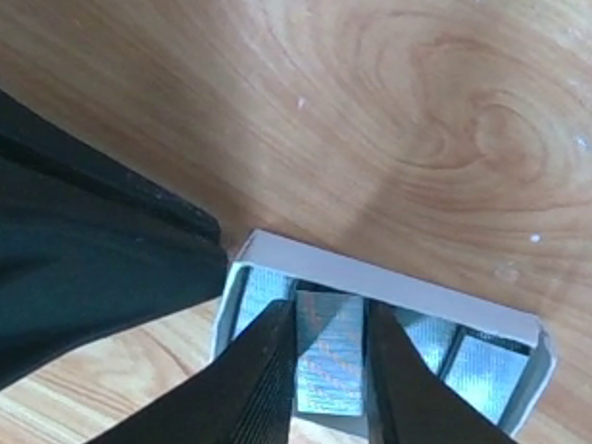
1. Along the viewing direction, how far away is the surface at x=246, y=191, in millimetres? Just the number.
153
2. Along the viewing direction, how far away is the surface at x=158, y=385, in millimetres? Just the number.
177
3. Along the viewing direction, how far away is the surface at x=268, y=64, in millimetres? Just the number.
141
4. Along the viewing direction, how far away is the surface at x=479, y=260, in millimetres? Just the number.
149
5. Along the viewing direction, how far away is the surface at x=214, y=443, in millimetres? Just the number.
84
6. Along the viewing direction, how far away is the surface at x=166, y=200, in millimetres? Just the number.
143
